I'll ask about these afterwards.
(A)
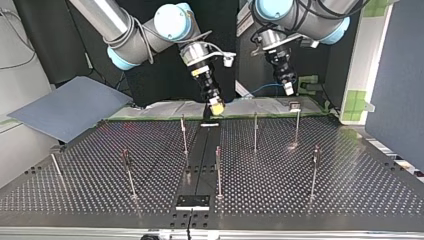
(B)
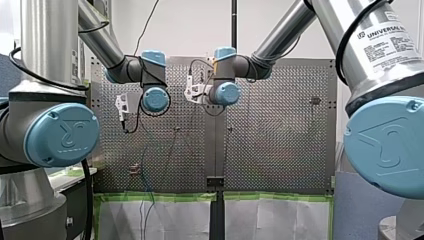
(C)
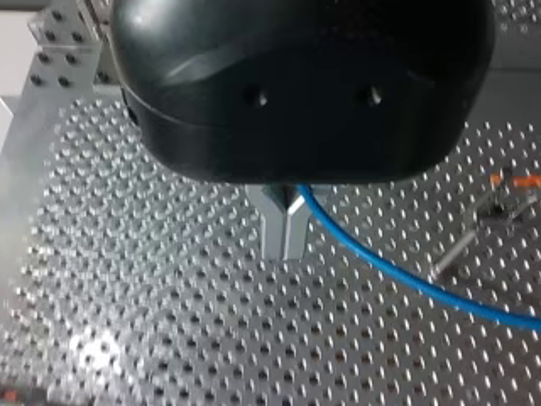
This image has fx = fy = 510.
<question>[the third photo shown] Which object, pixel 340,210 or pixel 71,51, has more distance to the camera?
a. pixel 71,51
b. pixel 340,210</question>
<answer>a</answer>
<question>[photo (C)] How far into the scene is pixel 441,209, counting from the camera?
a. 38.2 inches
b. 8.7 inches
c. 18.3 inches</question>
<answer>c</answer>
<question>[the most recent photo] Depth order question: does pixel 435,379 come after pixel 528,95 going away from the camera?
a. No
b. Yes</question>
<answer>a</answer>
